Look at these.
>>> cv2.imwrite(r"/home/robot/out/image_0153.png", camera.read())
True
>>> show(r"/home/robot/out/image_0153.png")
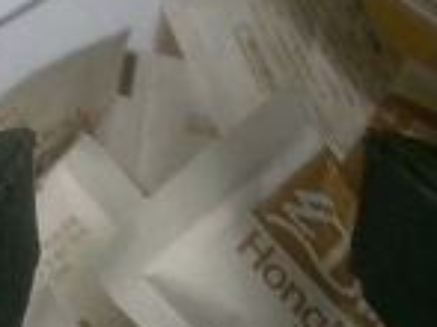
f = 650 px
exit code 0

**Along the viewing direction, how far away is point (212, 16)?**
14.7 cm

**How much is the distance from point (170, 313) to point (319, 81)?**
7.0 cm

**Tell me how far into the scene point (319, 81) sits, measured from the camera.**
15.0 cm

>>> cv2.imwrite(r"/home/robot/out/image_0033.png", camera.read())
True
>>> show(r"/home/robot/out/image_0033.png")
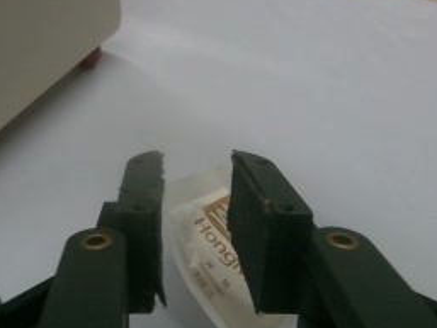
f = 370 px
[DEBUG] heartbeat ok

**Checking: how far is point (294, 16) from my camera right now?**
25.3 cm

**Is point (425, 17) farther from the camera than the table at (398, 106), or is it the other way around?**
Point (425, 17)

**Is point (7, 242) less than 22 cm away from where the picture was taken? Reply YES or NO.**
YES

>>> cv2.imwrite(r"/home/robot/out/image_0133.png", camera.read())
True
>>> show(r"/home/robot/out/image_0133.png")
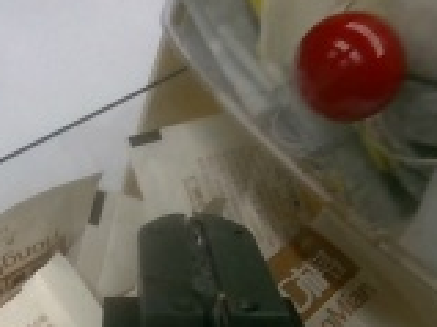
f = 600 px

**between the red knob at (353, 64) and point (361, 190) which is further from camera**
Point (361, 190)

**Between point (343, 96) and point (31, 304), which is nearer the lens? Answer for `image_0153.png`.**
Point (31, 304)

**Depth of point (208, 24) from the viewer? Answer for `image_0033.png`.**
23.6 cm

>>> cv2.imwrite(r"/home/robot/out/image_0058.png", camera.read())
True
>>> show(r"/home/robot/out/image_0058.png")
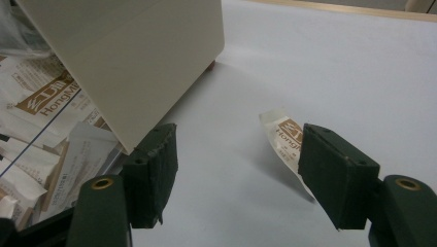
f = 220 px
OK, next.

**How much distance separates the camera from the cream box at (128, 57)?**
13.8 cm

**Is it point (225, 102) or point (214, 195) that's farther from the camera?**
Point (225, 102)

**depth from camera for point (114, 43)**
12.7 cm

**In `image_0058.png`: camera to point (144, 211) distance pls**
7.0 cm

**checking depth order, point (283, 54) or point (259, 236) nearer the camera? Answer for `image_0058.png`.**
Point (259, 236)

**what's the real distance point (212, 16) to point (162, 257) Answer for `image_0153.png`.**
6.6 cm

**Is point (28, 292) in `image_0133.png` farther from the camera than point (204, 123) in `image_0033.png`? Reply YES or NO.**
NO

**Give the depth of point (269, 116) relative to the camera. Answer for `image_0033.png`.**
19.2 cm

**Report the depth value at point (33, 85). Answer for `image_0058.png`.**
16.6 cm

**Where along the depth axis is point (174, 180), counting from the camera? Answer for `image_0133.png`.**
17.4 cm

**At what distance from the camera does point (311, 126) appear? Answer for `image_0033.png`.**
19.2 cm

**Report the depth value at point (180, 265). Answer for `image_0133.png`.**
9.8 cm

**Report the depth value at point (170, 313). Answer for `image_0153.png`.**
10.3 cm

